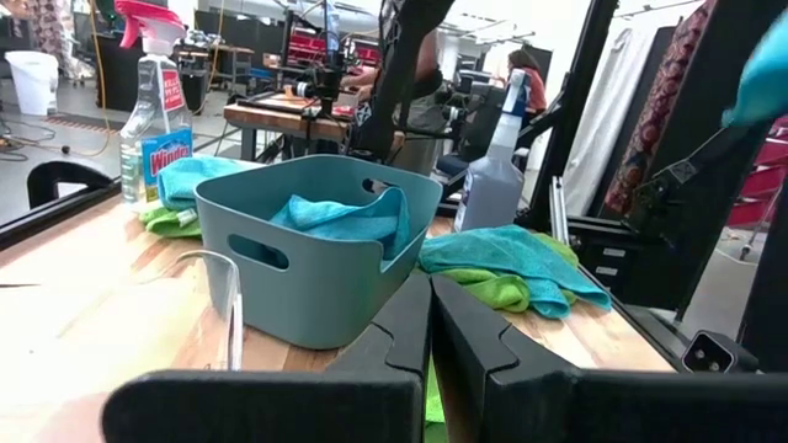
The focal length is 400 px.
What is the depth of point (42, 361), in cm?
30.6
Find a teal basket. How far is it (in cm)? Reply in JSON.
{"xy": [318, 282], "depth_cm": 34.1}
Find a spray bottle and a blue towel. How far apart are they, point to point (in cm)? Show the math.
Spray bottle: pixel (156, 129), depth ~ 54.4 cm
Blue towel: pixel (505, 250), depth ~ 55.4 cm
Offset in the image plane ~ 50.9 cm
Depth offset = 55.4 - 54.4 = 1.0 cm
Distance = sqrt(offset in the image plane**2 + depth offset**2) = sqrt(50.9**2 + 1.0**2) = 50.9 cm
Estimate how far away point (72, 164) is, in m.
0.56
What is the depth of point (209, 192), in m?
0.40
